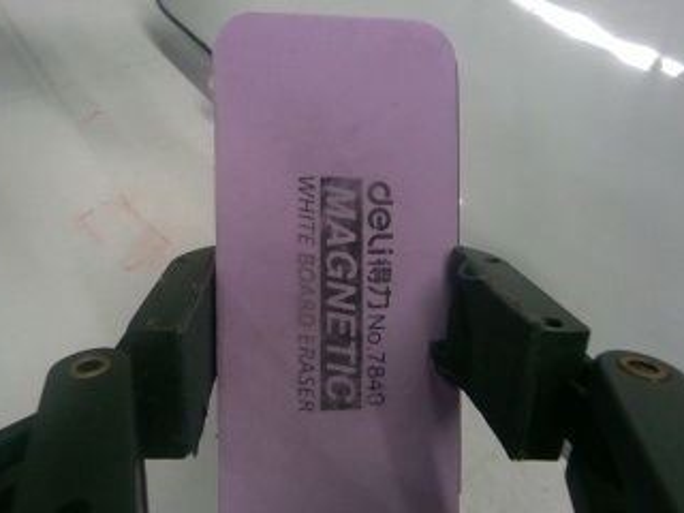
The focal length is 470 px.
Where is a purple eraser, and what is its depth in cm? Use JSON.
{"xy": [334, 86], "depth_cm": 8.3}
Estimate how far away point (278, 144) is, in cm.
8.3
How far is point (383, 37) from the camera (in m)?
0.084
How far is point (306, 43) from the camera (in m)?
0.083
